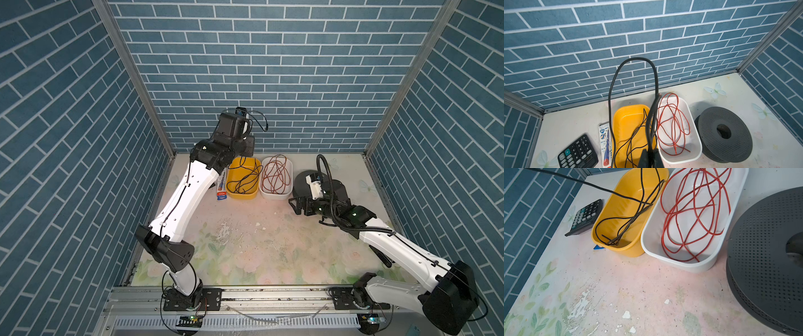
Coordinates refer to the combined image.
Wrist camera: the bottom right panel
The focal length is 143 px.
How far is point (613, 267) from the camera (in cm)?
39.7
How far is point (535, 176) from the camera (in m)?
0.564
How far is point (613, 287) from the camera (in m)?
0.370
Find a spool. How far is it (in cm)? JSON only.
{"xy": [779, 290], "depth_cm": 18.1}
